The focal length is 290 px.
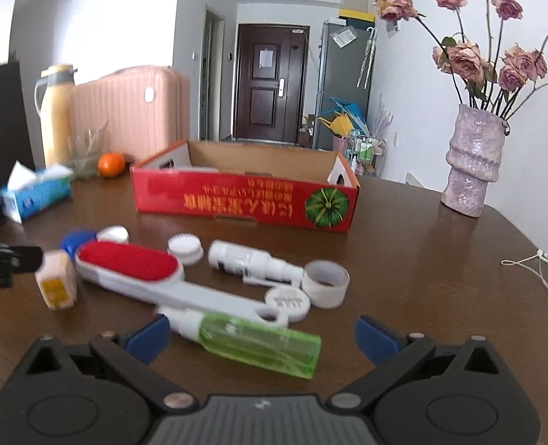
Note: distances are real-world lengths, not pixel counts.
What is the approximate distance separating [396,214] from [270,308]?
36.6 cm

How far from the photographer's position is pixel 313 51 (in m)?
4.163

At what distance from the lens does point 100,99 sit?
55.7 centimetres

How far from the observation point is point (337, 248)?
0.371 metres

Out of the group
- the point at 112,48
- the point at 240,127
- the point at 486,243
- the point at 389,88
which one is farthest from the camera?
the point at 240,127

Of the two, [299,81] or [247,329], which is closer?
[247,329]

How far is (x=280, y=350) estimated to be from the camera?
0.185 m

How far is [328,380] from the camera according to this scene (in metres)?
0.191

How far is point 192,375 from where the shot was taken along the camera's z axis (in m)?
0.184

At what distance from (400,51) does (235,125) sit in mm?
3633

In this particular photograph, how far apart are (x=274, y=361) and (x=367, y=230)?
29.7 centimetres

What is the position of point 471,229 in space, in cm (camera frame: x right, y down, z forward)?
(41.2, 0.4, 49.1)

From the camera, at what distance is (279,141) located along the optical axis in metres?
4.975

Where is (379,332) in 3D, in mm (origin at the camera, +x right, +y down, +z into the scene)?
(43, 43, 103)

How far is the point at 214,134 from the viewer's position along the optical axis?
421.7cm

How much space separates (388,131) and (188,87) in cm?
180.3

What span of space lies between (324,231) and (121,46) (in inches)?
129.87

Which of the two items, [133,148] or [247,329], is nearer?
[247,329]

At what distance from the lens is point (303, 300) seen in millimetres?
260

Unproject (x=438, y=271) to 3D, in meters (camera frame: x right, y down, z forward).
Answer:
(0.226, 0.061, 0.339)

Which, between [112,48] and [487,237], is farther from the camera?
[112,48]

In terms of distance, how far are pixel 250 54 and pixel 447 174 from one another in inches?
173.51

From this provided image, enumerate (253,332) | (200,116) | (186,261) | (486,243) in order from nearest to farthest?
(253,332), (186,261), (486,243), (200,116)
